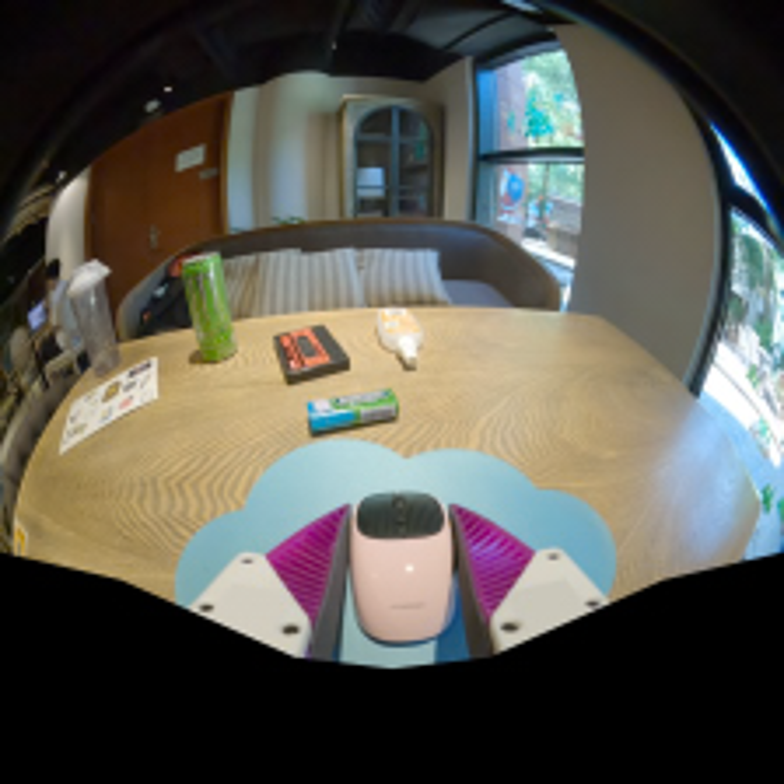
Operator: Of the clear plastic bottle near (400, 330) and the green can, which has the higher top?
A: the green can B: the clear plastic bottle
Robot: A: the green can
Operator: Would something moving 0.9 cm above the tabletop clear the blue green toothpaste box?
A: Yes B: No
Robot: B: No
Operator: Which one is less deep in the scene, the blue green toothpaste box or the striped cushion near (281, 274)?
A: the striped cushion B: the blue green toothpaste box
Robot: B: the blue green toothpaste box
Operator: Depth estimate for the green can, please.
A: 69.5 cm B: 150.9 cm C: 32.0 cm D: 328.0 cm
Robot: C: 32.0 cm
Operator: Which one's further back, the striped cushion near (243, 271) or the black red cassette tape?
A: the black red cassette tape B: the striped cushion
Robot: B: the striped cushion
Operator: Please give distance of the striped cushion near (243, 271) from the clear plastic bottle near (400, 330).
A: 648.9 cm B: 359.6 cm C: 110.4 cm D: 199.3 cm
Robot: C: 110.4 cm
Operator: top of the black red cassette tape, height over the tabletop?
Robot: 1.7 cm
